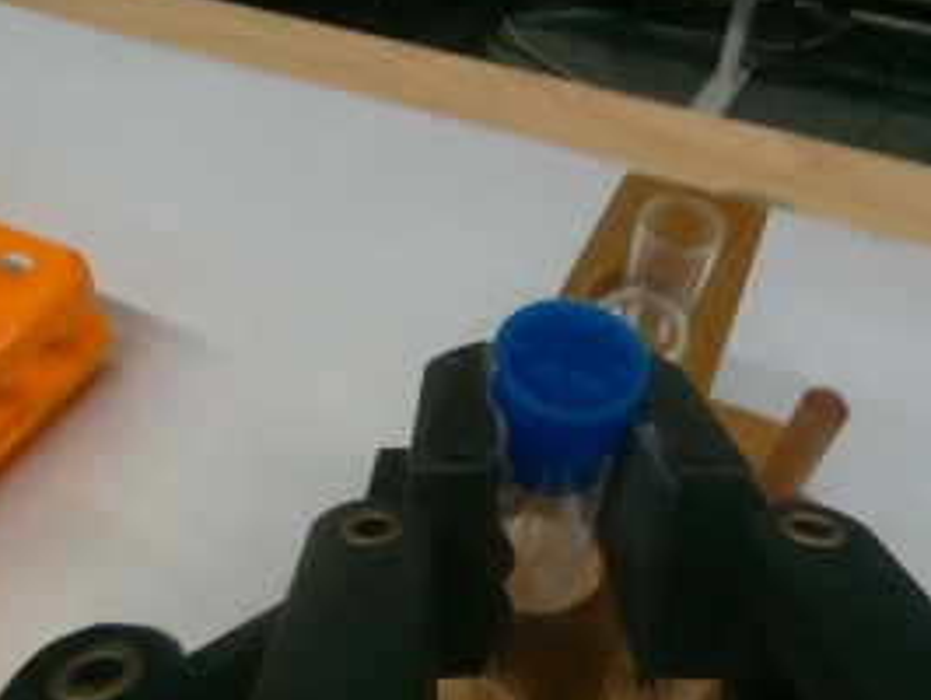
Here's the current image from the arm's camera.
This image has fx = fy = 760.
Q1. What's the blue cap's width, in inches?
A1. about 0.7 inches

Q2. Looking at this photo, what's the depth of the blue cap, in inches?
A2. about 3.6 inches

